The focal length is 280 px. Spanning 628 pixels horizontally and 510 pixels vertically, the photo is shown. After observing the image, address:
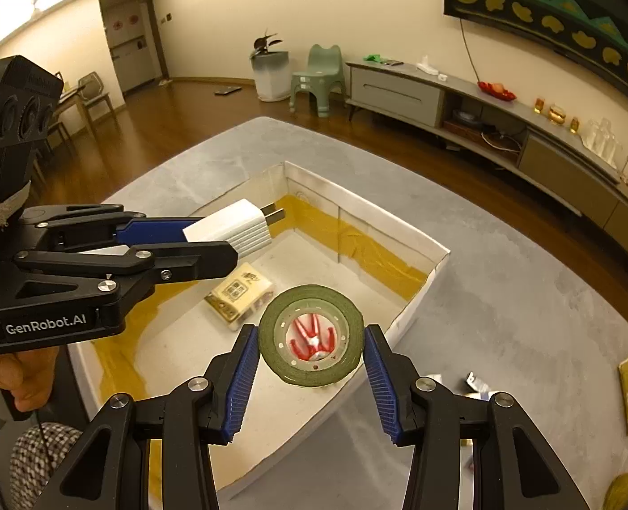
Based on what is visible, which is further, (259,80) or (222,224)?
(259,80)

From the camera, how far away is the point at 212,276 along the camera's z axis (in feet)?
0.429

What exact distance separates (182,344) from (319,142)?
519 mm

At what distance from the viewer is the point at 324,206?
0.315 meters

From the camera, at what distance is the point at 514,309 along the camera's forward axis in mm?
303

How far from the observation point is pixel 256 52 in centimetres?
186.3

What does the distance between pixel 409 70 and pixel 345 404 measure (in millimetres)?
1684

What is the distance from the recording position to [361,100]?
153.1cm

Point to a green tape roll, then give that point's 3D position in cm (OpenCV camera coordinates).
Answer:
[311, 335], at (-0.1, 3.6, 11.9)

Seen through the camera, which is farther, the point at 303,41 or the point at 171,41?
the point at 171,41

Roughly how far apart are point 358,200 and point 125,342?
0.318 m

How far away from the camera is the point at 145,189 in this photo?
544mm

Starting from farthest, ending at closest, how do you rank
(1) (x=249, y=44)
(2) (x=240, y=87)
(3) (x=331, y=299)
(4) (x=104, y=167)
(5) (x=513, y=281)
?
1. (2) (x=240, y=87)
2. (1) (x=249, y=44)
3. (4) (x=104, y=167)
4. (5) (x=513, y=281)
5. (3) (x=331, y=299)

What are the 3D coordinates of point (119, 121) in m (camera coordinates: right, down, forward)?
(-2.619, -1.819, 2.724)

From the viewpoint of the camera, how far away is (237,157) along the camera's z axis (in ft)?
1.929

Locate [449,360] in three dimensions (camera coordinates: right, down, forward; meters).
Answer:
(0.156, 0.119, 0.272)

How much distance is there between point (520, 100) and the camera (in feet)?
3.432

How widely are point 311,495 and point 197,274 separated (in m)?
0.235
